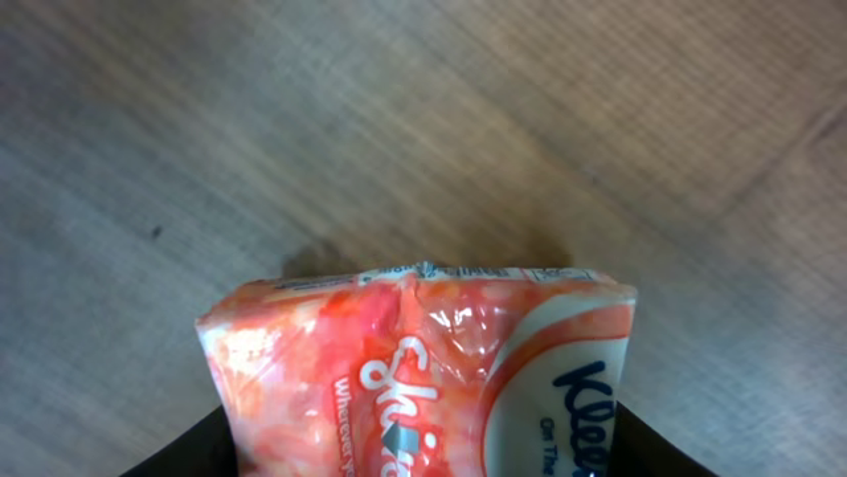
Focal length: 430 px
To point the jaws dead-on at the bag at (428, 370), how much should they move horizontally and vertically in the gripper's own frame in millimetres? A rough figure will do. Just 2 mm to the right and 25 mm up.
